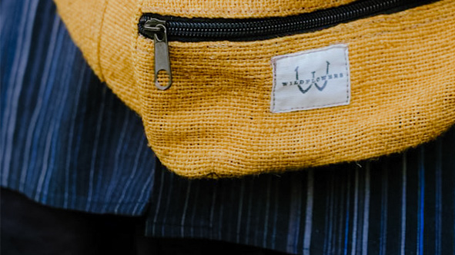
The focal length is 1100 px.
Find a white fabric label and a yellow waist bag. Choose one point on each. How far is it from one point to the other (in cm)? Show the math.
White fabric label: pixel (311, 79), depth ≈ 58.5 cm
Yellow waist bag: pixel (272, 10), depth ≈ 57.9 cm
Gap in the image plane ≈ 4.2 cm
Depth gap = 58.5 - 57.9 = 0.6 cm
Total distance = sqrt(gap in the image plane^2 + depth gap^2) = sqrt(4.2^2 + 0.6^2) = 4.2 cm
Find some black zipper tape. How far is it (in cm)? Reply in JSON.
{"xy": [300, 19], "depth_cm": 58.7}
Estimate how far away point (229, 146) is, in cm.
59.2
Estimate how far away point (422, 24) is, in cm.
60.3
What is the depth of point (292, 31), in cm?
58.5
